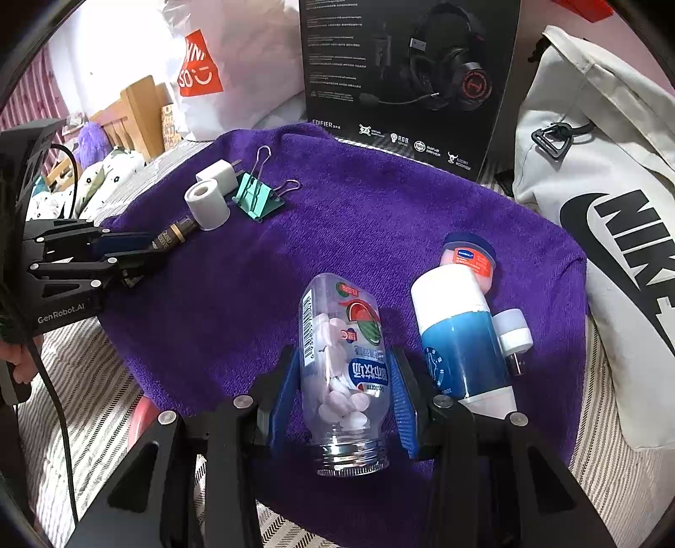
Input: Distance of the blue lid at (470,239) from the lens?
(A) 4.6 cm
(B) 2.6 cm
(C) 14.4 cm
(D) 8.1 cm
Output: C
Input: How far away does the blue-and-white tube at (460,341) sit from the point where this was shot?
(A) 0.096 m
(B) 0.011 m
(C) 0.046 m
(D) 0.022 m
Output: A
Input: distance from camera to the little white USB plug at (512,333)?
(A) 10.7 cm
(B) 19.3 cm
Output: A
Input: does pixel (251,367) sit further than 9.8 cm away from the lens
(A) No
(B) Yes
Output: B
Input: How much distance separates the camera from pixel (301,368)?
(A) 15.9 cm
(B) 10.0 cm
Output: B
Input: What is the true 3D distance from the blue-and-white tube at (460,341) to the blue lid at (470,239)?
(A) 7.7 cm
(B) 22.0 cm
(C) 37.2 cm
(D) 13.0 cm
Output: A
